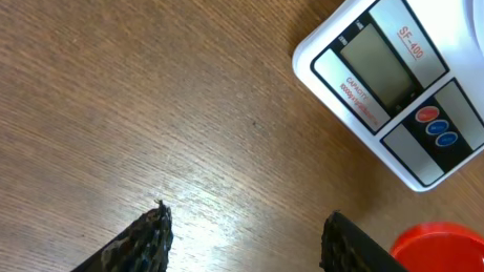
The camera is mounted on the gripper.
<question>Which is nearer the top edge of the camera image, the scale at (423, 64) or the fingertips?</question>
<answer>The scale at (423, 64)</answer>
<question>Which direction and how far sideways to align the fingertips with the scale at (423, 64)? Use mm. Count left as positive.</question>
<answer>-94</answer>
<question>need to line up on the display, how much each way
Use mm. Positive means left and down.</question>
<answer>-60, -20</answer>
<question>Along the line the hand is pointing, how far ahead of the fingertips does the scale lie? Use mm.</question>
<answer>108</answer>
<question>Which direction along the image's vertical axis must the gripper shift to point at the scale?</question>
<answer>up</answer>
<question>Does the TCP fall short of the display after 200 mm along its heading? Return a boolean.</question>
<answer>False</answer>
